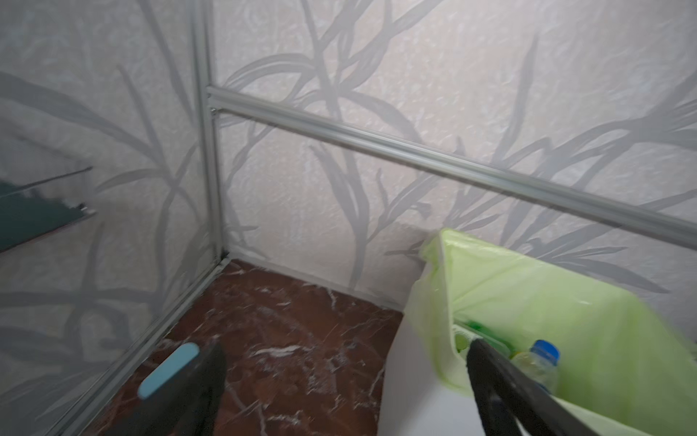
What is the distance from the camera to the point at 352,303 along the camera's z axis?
0.64 metres

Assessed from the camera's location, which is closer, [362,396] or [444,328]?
[444,328]

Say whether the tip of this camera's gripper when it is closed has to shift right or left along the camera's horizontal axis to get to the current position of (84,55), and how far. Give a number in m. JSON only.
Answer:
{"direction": "left", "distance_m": 0.335}

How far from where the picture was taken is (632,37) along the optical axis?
360 millimetres

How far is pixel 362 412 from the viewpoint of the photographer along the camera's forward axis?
1.466 ft

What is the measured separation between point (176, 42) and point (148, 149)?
180mm

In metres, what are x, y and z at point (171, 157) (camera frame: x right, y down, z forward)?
(-0.346, -0.110, 0.481)

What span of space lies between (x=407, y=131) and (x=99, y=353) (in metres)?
0.68

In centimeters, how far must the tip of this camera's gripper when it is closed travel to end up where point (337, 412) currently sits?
44.3

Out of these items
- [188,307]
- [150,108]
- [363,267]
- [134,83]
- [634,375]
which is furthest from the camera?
[363,267]

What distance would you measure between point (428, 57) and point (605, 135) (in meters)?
0.33

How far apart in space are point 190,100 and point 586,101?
0.71 metres

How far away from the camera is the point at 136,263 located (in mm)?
467

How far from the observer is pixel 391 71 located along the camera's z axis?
438 millimetres

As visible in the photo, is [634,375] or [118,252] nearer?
[634,375]

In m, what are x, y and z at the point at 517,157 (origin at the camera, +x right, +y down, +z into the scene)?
(0.325, -0.106, 0.466)

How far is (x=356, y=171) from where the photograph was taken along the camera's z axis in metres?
0.54

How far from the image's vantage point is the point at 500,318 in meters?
0.42

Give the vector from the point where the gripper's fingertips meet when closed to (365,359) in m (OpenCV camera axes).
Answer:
(0.041, 0.235, 0.433)

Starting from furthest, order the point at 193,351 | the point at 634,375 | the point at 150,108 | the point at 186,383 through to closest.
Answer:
the point at 193,351
the point at 150,108
the point at 634,375
the point at 186,383

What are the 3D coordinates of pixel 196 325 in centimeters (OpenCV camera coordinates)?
(-31.6, 21.1, 51.1)

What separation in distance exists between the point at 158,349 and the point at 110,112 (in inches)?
15.35

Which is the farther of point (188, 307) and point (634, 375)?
point (188, 307)

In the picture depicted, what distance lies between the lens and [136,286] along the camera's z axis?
0.48 meters

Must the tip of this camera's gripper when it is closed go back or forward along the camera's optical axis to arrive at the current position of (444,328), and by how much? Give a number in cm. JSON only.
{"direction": "forward", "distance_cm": 15.3}

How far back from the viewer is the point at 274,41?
0.45 metres

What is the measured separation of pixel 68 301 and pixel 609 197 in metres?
0.94
